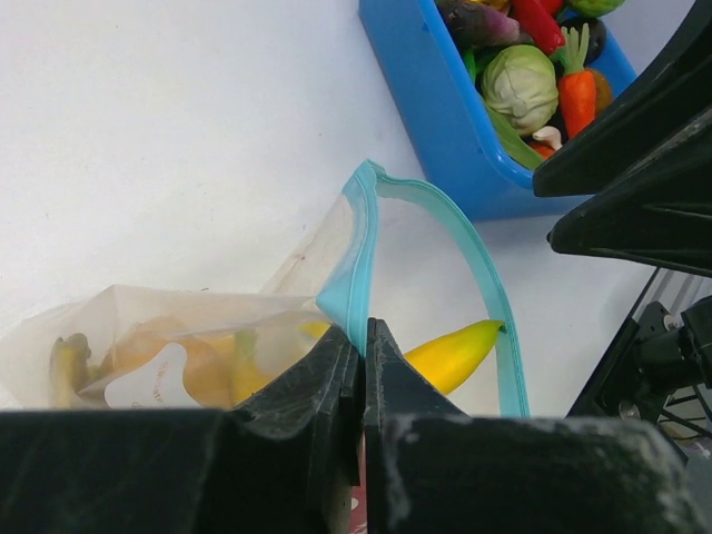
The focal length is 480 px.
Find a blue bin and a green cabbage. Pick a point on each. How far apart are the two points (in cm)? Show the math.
Blue bin: pixel (467, 164), depth ≈ 45.1 cm
Green cabbage: pixel (521, 89), depth ≈ 51.5 cm
Offset in the image plane ≈ 11.7 cm
Depth offset = 51.5 − 45.1 = 6.4 cm
Total distance = √(offset in the image plane² + depth offset²) = √(11.7² + 6.4²) = 13.3 cm
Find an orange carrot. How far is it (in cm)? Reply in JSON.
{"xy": [576, 83], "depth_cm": 54.5}
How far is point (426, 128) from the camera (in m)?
0.51
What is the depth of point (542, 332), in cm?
51.5
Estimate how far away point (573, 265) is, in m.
0.58
